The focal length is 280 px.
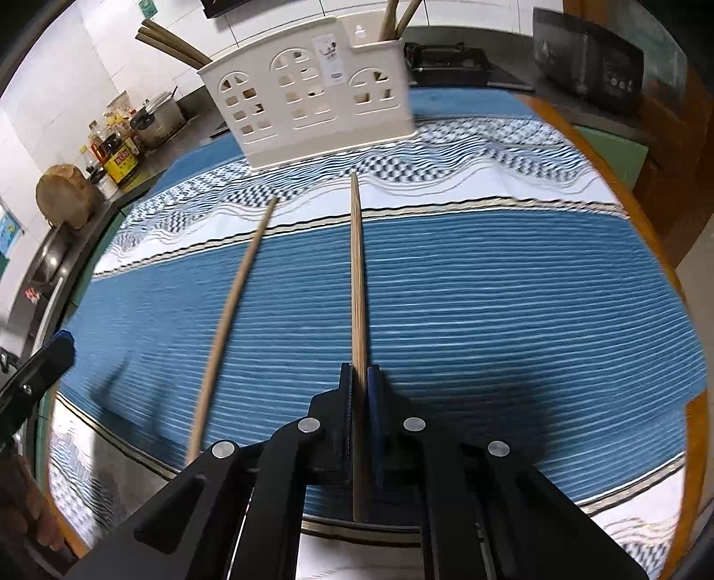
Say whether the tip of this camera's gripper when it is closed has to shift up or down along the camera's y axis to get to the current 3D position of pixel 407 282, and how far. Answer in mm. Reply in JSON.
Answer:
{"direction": "up", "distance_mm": 49}

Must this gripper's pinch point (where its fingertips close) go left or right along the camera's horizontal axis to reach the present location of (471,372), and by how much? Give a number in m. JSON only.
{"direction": "right", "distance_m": 0.054}

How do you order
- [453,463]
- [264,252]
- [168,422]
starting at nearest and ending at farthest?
1. [453,463]
2. [168,422]
3. [264,252]

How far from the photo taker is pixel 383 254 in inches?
6.57

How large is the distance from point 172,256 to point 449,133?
30.9cm

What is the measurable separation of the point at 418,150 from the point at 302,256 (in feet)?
0.485

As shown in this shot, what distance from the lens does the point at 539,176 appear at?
17.4cm

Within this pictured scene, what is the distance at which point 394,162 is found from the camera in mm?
213

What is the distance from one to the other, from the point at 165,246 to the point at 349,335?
0.792 ft

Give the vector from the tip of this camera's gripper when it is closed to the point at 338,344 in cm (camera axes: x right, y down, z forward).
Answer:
(-1.0, -1.5, 1.5)

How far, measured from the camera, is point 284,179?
0.799 ft

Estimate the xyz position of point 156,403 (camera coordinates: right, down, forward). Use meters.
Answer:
(-0.143, 0.072, 0.150)

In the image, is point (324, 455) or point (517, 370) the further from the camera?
point (517, 370)

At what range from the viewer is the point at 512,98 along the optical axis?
0.921 feet

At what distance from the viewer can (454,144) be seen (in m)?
0.216

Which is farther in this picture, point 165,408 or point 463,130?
point 463,130

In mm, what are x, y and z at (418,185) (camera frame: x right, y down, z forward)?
(48, -91, 194)

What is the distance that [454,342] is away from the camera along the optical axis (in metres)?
0.130

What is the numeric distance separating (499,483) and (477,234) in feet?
0.476

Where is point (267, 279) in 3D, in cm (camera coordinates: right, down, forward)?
(-6.0, -1.6, 18.0)

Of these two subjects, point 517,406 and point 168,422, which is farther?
point 168,422

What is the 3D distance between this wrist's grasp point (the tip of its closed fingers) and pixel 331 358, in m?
0.020

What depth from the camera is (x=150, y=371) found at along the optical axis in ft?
0.543

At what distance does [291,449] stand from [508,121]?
360mm

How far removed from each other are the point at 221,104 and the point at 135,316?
0.742ft

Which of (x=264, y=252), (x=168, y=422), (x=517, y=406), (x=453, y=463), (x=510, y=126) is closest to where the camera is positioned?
(x=453, y=463)

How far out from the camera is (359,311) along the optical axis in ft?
0.485
